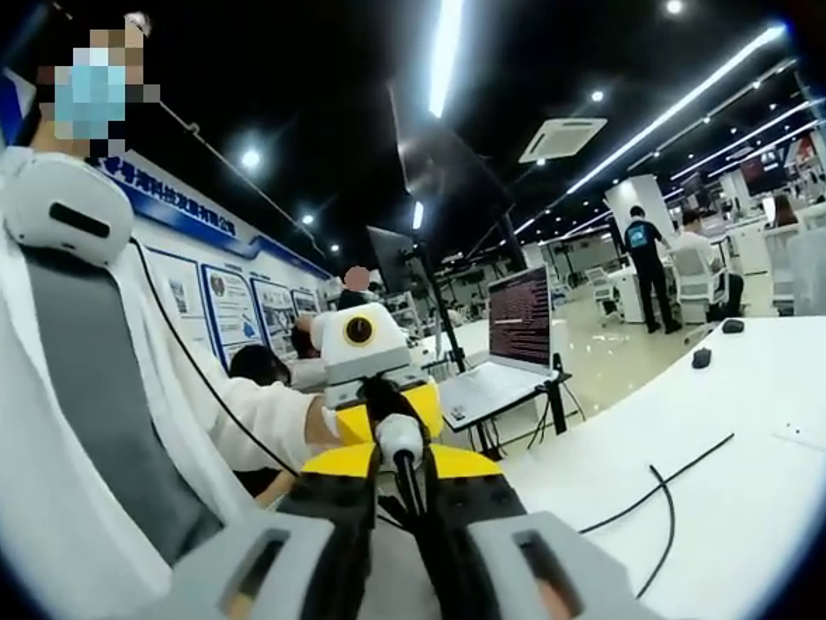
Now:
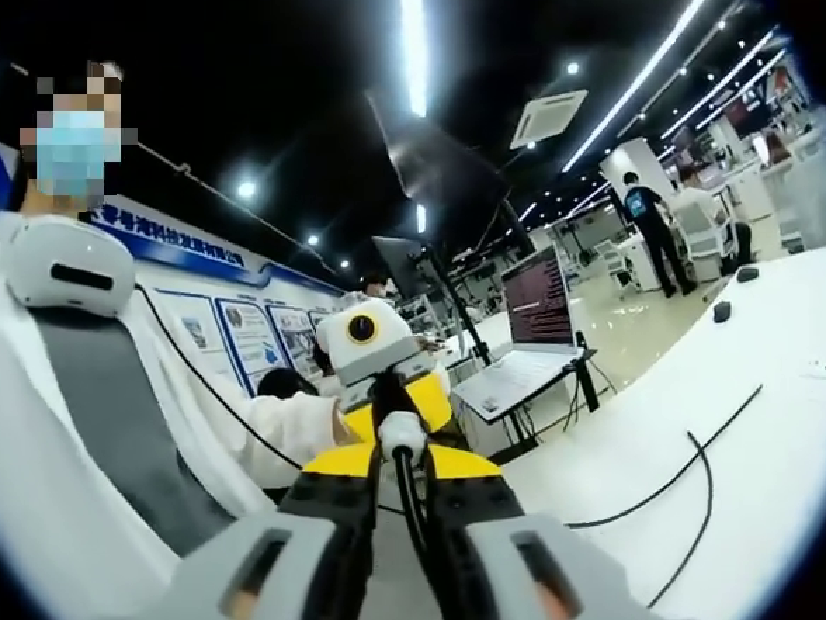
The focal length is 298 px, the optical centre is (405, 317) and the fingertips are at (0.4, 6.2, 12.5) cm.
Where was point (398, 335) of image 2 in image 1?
[395, 343]
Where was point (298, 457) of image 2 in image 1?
[269, 442]
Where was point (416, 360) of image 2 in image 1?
[410, 370]
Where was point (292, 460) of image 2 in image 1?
[264, 444]
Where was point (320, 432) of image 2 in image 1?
[292, 419]
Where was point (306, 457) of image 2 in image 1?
[274, 442]
